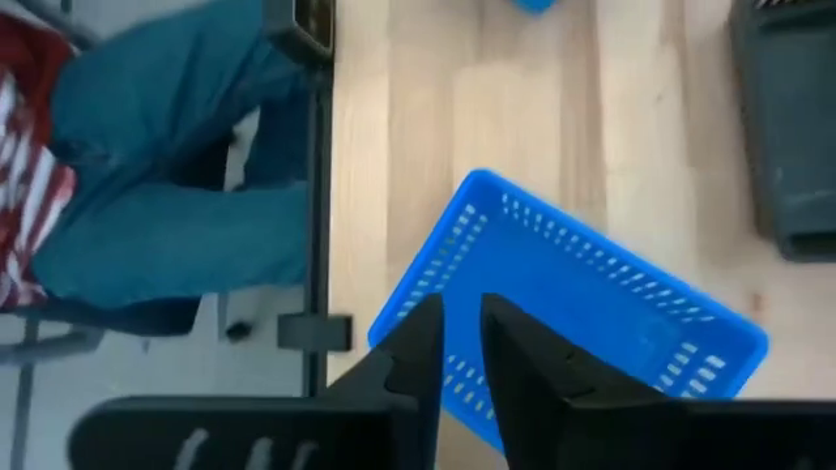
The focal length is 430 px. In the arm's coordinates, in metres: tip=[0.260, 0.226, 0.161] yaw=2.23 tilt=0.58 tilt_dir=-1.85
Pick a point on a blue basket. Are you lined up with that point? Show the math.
Blue basket: at (510, 248)
Going straight down, the gripper lands at: (532, 291)
Gap right in the picture ≈ -0.013 m
Gap up in the picture ≈ 0.026 m
Picture right, in the arm's axes = (cos(yaw), sin(yaw)) = (cos(2.23), sin(2.23)) = (-0.612, 0.790)
Picture up, in the arm's axes = (-sin(yaw), cos(yaw)) = (-0.790, -0.612)
Move = gap right × picture right + gap up × picture up = -0.013 × (-0.612, 0.790) + 0.026 × (-0.790, -0.612) = (-0.013, -0.026) m
New position = tip + move = (0.260, 0.226) + (-0.013, -0.026) = (0.247, 0.200) m
Length of the move = √((-0.013)² + (-0.026)²) = 0.029 m
Lined up (within 0.02 m)? 0.029 ≥ 0.02, so no
